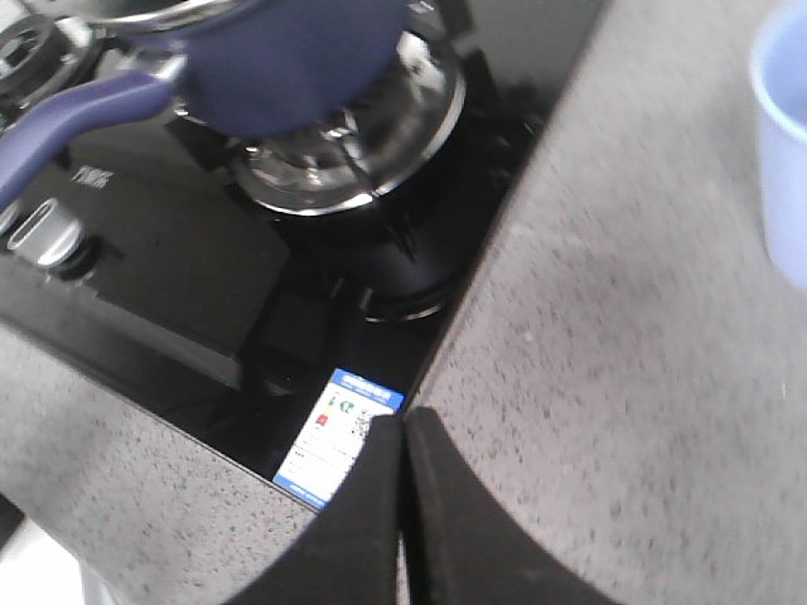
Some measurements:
displacement to the light blue ribbed cup, fingertip origin, gripper axes
Use centimeters. Leave out the unit. Use signs: + is left and down and forward.
Answer: -13.4, -7.3, +13.8
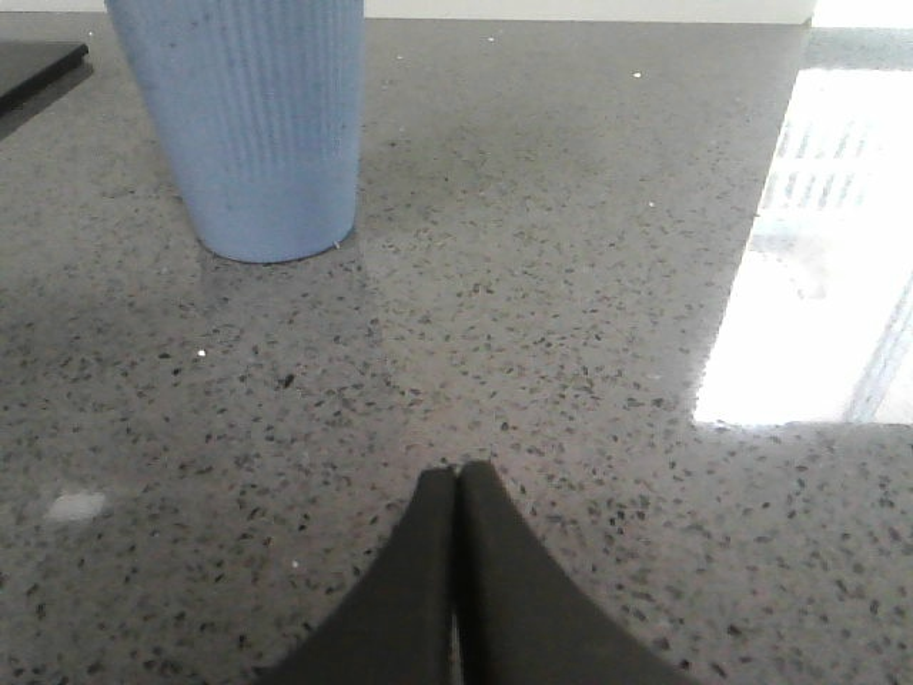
displacement to the light blue ribbed cup, fingertip origin, gripper axes
Use centimeters. Leave out the unit. Count left and down and forward as positive.
Answer: +5.8, -6.6, +10.7
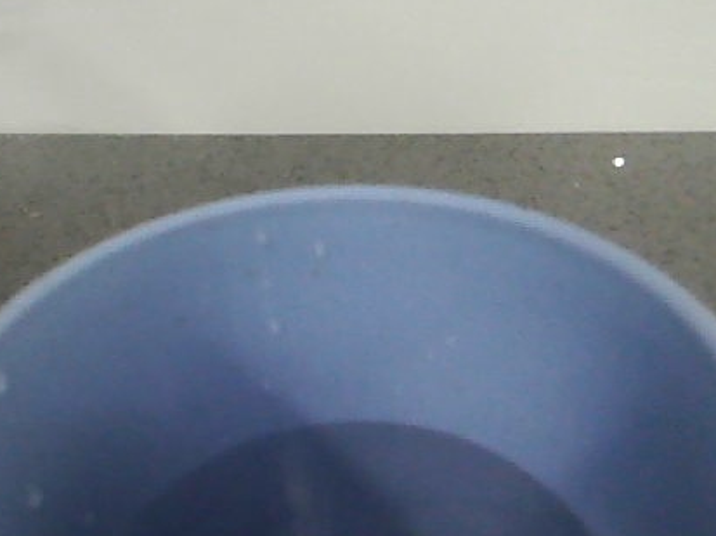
displacement to the light blue ribbed cup, fingertip origin, gripper axes
Use centimeters. Leave out the unit. Use signs: + is left and down and forward.
Answer: +1.3, -2.3, +0.4
